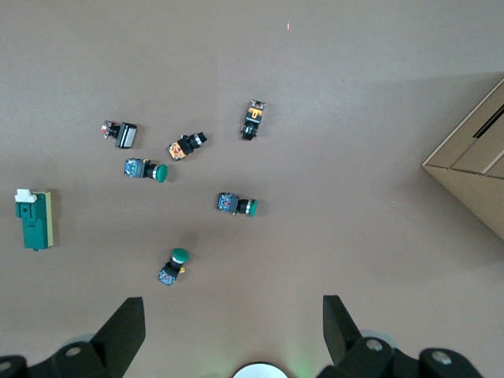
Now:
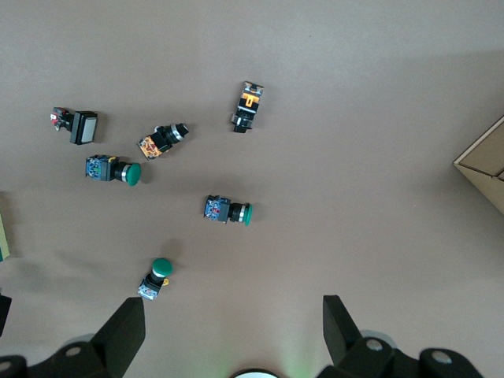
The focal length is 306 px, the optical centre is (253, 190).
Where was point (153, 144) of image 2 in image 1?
[179, 148]
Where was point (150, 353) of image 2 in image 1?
[164, 343]
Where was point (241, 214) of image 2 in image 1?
[247, 207]
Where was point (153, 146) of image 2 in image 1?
[179, 149]
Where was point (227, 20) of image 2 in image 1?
[239, 57]
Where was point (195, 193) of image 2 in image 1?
[210, 190]
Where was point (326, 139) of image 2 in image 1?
[316, 146]
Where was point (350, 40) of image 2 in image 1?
[330, 70]
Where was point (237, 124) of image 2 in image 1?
[245, 131]
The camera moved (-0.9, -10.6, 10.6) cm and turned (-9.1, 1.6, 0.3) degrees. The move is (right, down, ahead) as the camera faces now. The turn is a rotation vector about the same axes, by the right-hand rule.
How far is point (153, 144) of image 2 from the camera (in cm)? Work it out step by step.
In image 1: (179, 148)
Lens distortion: small
Corrected for the turn = (179, 148) rotated by (9.1, -1.6, -0.3) degrees = (167, 97)
Parallax in y = 97 - 144 = -47 px
Pixels from centre = 97 - 190 = -93 px
Depth = (focal length * move down - pixels from centre * move ahead) / parallax = (306 * (-10.6) - (-93) * 10.6) / (-47) = (-3243.6 - (-985.8)) / (-47) = -2257.8 / (-47) = 48.0 cm
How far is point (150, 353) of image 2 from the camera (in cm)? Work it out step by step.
In image 1: (164, 343)
Lens distortion: small
Corrected for the turn = (164, 343) rotated by (9.1, -1.6, -0.3) degrees = (161, 288)
Parallax in y = 288 - 353 = -65 px
Pixels from centre = 288 - 190 = 98 px
Depth = (focal length * move down - pixels from centre * move ahead) / parallax = (306 * (-10.6) - 98 * 10.6) / (-65) = (-3243.6 - 1038.8) / (-65) = -4282.4 / (-65) = 65.9 cm
